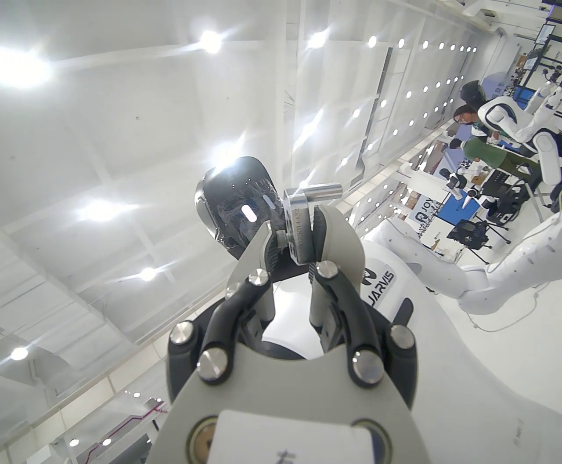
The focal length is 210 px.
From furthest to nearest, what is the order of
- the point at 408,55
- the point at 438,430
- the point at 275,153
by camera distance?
the point at 408,55 > the point at 275,153 > the point at 438,430

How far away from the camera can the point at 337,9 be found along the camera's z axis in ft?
10.281

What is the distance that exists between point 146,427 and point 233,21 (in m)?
6.705

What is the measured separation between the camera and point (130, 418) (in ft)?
11.458

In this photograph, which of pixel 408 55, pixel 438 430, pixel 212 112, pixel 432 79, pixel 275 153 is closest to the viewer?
pixel 438 430

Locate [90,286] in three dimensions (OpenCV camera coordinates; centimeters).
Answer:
(-292.3, 93.4, 289.6)

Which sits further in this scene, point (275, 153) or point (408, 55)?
point (408, 55)

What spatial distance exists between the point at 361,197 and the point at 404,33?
385.7cm

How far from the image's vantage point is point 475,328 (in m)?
2.214

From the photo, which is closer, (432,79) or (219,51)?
(219,51)

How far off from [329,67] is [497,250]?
4046mm

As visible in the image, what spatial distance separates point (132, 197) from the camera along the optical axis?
8.956ft

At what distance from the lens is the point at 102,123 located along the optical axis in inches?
84.77

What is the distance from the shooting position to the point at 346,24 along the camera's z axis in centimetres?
337.4

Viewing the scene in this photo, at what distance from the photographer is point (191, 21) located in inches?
84.77

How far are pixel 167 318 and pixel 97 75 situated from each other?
160.93 inches

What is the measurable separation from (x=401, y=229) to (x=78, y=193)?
333.7 cm

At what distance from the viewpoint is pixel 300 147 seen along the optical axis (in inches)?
168.44

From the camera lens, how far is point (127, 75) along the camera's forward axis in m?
2.070

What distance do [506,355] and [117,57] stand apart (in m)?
4.562

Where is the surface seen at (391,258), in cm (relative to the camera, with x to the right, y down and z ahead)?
(18.1, 6.0, 36.3)

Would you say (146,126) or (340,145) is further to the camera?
(340,145)

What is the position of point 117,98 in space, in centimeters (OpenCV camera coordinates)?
(-185.9, -136.4, 212.1)
